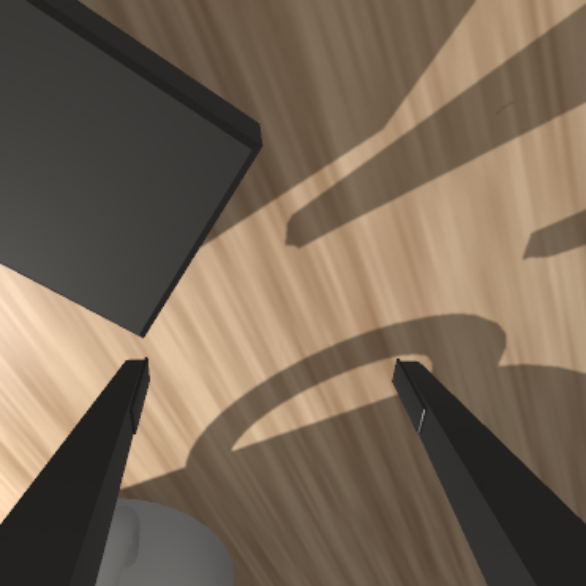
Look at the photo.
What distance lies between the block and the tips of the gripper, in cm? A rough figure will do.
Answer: 7 centimetres
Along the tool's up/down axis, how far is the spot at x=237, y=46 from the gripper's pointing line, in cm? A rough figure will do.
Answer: 7 centimetres up
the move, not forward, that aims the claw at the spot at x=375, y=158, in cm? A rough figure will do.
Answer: 3 centimetres right; 5 centimetres up
